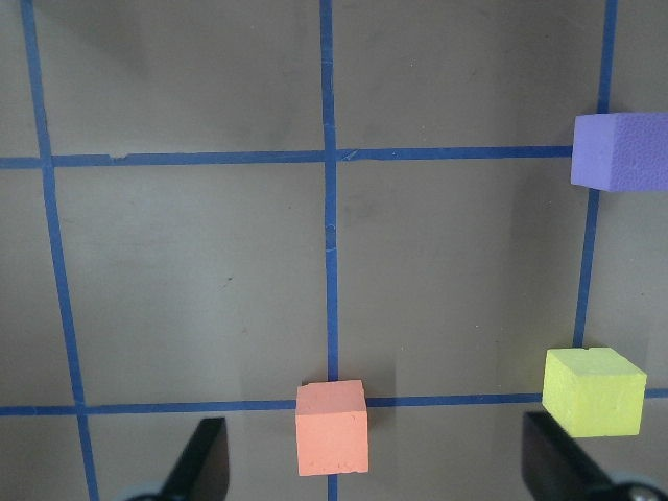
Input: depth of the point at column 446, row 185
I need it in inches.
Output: 16.9
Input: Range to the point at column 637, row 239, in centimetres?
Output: 44.6
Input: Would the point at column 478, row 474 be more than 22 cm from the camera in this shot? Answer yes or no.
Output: yes
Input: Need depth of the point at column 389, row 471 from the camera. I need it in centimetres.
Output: 49.3
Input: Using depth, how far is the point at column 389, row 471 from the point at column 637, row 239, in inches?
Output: 12.9
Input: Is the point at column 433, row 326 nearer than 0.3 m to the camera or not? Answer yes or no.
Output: no
